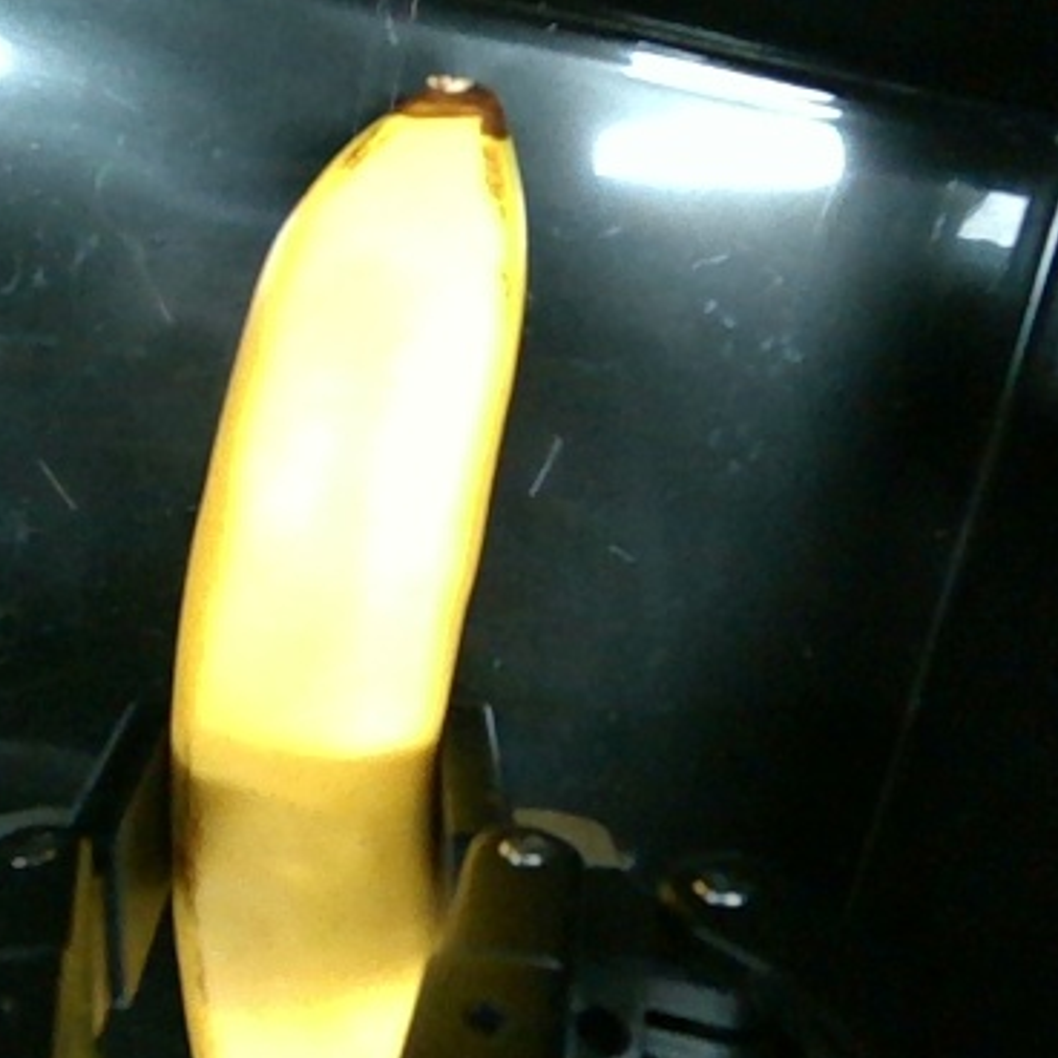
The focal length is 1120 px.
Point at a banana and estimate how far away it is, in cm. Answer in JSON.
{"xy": [346, 501], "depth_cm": 12.1}
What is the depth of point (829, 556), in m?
0.176
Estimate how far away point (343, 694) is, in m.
0.125
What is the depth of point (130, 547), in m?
0.172
